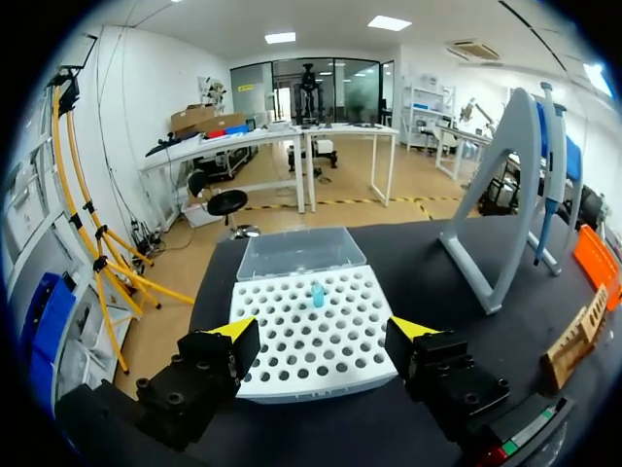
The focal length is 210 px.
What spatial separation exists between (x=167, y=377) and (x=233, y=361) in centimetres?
3.6

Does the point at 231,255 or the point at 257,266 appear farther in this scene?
the point at 231,255

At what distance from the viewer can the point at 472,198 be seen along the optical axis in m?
0.232

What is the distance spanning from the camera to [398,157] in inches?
130.88

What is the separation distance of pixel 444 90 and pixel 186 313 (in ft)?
18.496

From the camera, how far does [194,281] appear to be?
123.6 cm

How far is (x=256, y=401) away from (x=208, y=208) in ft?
4.688

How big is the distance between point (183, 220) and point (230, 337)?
2.349 meters

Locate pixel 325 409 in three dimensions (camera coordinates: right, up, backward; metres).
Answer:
(0.003, -0.147, -0.141)

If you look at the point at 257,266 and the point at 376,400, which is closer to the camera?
the point at 376,400

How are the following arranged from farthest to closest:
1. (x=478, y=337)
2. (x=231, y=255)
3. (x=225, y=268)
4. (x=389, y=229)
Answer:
(x=389, y=229) → (x=231, y=255) → (x=225, y=268) → (x=478, y=337)

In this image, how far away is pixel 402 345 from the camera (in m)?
0.098

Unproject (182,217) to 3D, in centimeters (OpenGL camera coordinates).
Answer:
(-158.1, 30.0, -194.6)

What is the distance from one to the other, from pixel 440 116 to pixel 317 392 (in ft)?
17.108

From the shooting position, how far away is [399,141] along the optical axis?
4178mm

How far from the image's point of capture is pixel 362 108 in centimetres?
469.0

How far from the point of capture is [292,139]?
4.584 feet

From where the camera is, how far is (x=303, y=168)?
286.6 centimetres

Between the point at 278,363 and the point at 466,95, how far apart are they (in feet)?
18.862

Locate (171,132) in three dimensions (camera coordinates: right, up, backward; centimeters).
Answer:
(-135.8, 100.5, -129.4)

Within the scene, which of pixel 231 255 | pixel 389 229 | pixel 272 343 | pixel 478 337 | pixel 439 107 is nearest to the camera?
pixel 272 343

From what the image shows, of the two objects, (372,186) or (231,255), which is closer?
(231,255)

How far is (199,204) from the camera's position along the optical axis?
5.277 feet
